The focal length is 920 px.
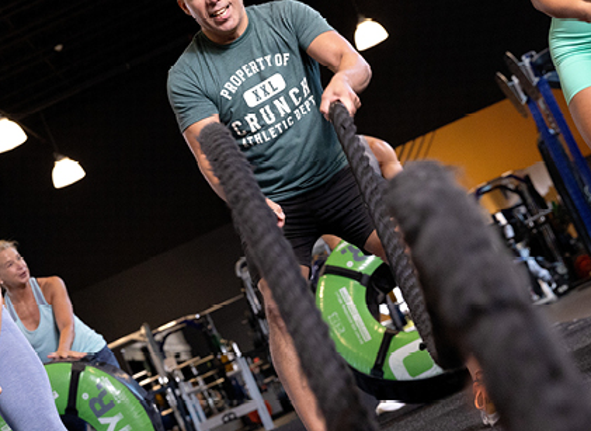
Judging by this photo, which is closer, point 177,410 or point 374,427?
point 374,427

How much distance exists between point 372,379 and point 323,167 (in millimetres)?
2027

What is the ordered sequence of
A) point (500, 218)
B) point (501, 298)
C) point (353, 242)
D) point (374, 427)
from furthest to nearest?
point (500, 218) > point (353, 242) > point (374, 427) > point (501, 298)

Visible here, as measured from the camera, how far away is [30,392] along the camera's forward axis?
8.12 feet

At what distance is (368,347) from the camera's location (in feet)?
15.3

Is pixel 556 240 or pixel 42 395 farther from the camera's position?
pixel 556 240

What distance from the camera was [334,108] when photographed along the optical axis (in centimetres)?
187

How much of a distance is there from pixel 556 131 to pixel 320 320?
831 cm

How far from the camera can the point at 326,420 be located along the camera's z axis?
1.03m

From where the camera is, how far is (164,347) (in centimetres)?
1391

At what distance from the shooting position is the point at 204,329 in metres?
10.7

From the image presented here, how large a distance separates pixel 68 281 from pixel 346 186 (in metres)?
11.9

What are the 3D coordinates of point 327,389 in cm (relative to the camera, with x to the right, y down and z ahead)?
(3, 19, 104)

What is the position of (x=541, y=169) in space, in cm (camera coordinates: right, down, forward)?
(363, -70, 1389)

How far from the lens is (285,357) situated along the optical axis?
2.83 metres

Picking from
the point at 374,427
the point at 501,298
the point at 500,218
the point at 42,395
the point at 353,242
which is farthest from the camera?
the point at 500,218

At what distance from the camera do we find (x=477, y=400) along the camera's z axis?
9.03 ft

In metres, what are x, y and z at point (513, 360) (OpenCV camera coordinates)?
(0.14, 0.09, 0.62)

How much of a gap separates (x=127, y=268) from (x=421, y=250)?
45.5 ft

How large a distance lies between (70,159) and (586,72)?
1078 cm

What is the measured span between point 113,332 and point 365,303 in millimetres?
10055

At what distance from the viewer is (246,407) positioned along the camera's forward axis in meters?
9.64

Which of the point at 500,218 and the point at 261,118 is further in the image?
the point at 500,218
